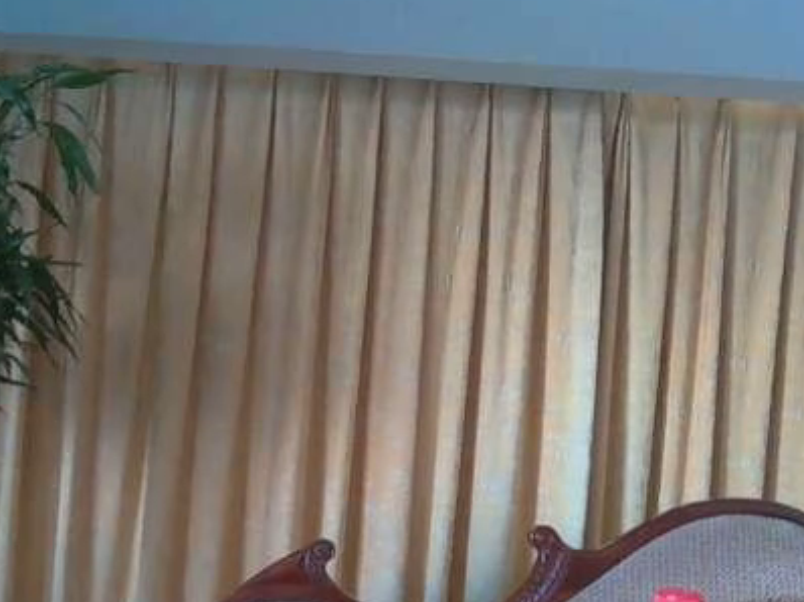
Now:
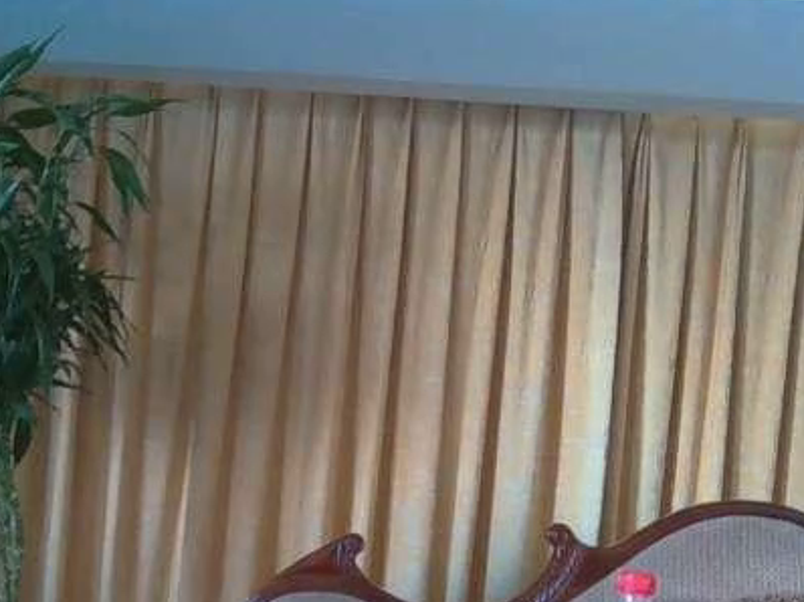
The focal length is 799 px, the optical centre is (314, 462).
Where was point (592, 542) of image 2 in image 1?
[578, 545]
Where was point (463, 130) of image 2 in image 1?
[436, 109]
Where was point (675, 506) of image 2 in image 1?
[662, 506]
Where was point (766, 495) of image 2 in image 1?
[757, 493]
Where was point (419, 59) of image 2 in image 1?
[388, 30]
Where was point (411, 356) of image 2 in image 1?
[383, 349]
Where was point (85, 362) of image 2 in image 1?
[32, 357]
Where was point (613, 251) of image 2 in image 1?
[594, 237]
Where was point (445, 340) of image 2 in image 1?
[419, 332]
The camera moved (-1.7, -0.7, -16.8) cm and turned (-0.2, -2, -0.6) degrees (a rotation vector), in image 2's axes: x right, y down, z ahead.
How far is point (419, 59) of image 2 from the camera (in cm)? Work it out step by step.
In image 1: (388, 30)
Lens distortion: small
With the camera's turn undone = (388, 30) rotated by (0.2, 2, 0.6) degrees = (421, 26)
Shift in y = 26 - 59 = -33 px
Pixels from centre = 26 - 462 = -436 px
Depth = (focal length * move down - pixels from centre * move ahead) / shift = (799 * (-0.7) - (-436) * (-16.8)) / (-33) = (-559.3 - 7324.8) / (-33) = -7884.1 / (-33) = 238.9 cm
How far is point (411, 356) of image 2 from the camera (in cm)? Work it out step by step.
In image 1: (383, 349)
Lens distortion: small
With the camera's turn undone = (383, 349) rotated by (0.2, 2, 0.6) degrees = (412, 347)
Shift in y = 347 - 356 = -9 px, too small to triangulate
Depth by eye: about 272.0 cm
